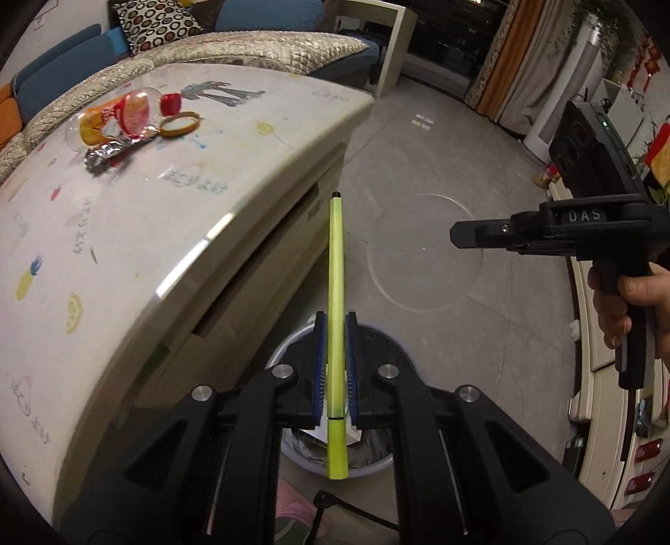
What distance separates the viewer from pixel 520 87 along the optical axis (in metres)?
1.509

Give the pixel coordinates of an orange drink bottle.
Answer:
(112, 120)

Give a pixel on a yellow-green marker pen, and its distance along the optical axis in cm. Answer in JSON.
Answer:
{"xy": [336, 301], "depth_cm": 12.3}

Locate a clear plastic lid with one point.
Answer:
[422, 250]

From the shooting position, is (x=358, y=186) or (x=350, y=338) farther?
(x=358, y=186)

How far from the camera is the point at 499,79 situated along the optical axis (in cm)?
159.6

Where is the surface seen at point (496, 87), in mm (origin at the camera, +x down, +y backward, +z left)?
(-1641, -1673, -1516)

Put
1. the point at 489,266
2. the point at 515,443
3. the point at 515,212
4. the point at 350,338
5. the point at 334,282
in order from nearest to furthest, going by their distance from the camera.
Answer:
the point at 515,443, the point at 350,338, the point at 334,282, the point at 489,266, the point at 515,212

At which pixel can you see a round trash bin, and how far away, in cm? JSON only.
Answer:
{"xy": [293, 451], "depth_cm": 26.2}

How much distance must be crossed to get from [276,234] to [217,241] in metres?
0.209

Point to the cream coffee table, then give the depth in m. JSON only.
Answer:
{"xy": [233, 175], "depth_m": 0.225}

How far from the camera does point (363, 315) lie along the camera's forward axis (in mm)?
653

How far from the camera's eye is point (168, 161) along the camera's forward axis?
0.742ft

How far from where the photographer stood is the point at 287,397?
7.2 centimetres

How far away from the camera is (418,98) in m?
1.761

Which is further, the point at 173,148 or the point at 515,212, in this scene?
the point at 515,212

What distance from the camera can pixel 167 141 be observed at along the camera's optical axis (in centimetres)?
24.6

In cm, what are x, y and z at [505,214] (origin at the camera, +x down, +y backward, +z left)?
(-22.5, -104.0, -81.2)

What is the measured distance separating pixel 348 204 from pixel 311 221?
38.5 cm

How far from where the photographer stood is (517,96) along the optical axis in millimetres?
1586

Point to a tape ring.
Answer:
(179, 123)

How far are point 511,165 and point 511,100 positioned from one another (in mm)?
959

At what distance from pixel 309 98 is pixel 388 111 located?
134.3 cm
